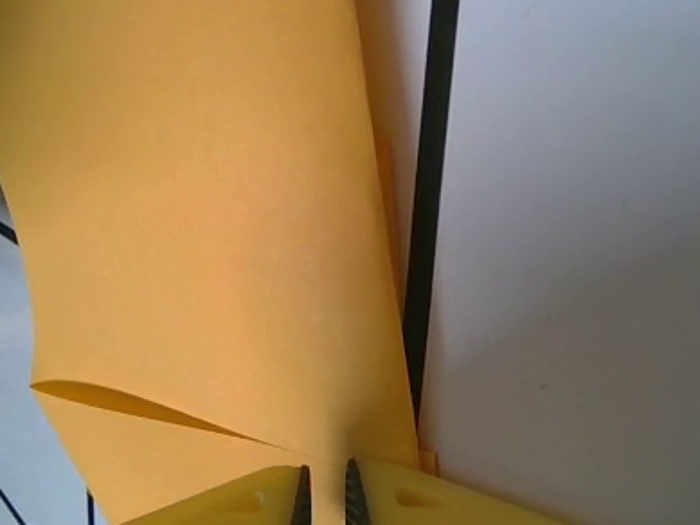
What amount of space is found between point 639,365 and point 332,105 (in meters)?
0.044

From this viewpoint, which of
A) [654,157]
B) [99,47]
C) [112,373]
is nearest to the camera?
[654,157]

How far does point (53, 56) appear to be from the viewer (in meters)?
0.119

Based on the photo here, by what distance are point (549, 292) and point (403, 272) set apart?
20mm

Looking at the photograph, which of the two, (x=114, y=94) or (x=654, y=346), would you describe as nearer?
(x=654, y=346)

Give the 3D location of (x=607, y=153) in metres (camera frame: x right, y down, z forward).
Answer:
(0.024, -0.010, 0.068)

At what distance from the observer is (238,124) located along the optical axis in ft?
0.307

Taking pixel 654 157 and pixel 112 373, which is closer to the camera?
pixel 654 157

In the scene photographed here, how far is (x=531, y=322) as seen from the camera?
0.077 m

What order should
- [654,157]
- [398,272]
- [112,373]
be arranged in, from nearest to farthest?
[654,157], [398,272], [112,373]

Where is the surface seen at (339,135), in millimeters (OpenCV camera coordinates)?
(-1, -15, 84)

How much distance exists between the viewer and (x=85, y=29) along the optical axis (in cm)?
11.1

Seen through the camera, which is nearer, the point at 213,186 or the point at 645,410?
the point at 645,410

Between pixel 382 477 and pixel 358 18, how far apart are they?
0.182 ft

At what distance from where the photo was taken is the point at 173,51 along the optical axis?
0.098 meters

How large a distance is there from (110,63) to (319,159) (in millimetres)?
45

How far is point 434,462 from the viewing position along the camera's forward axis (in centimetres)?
9.1

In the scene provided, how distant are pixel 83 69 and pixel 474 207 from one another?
0.072 m

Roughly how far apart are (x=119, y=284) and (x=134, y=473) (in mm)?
39

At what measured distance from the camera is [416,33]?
0.268 feet

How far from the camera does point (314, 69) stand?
8.4 cm

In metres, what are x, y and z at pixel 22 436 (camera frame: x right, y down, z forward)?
(-0.101, 0.054, 0.216)

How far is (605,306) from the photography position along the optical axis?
0.071 metres
